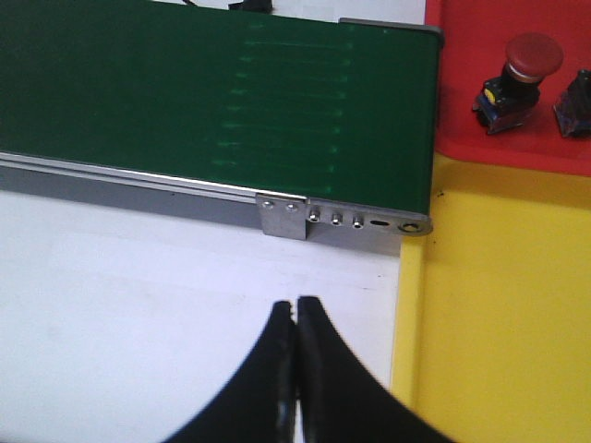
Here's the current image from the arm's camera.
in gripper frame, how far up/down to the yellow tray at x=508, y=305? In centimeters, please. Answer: Down: 10.4 cm.
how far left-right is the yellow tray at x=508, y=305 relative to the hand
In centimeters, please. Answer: Right: 14.7 cm.
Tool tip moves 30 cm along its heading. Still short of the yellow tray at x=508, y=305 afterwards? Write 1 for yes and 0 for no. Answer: 0
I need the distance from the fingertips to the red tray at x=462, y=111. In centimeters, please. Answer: 32.7 cm.
